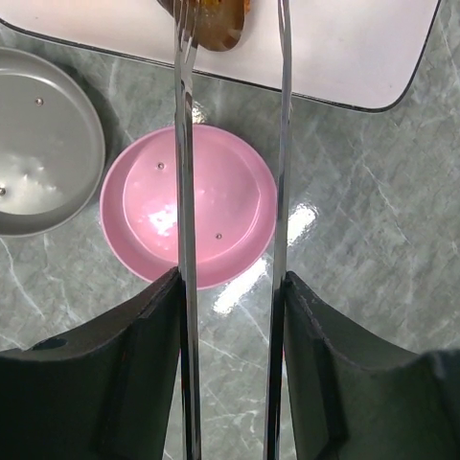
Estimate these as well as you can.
[request] How far is the food @ (x=221, y=16) from where the picture was taken in m?
[reply] 0.207
[request] In which direction and by how much should the end effector translate sideways to align with the food @ (x=221, y=16) in m? Use signs: + is right.
[reply] -0.011
[request] From the tips of the fingers, how far forward along the approach axis is the white tray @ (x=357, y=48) in m?
[reply] 0.155
[request] In which direction and by how much should the end effector translate sideways to align with the white tray in m? Use signs: + is right.
[reply] 0.072
